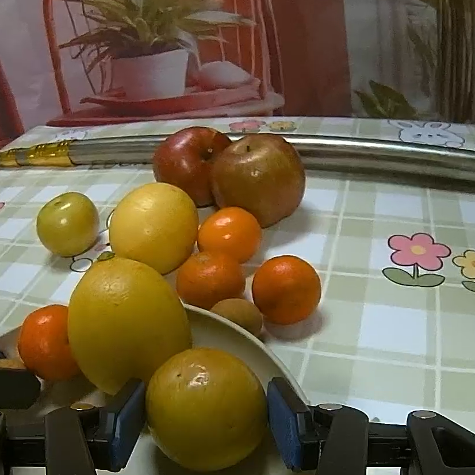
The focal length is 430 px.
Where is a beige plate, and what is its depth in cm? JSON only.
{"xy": [250, 340], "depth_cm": 17.9}
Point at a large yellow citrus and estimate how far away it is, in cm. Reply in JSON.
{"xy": [126, 322], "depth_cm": 16.2}
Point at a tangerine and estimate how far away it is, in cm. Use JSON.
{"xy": [46, 343], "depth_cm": 19.4}
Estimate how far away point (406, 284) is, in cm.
23.0
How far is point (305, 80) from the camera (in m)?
0.616
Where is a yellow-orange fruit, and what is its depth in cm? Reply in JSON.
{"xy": [207, 409], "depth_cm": 12.6}
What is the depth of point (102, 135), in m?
0.519
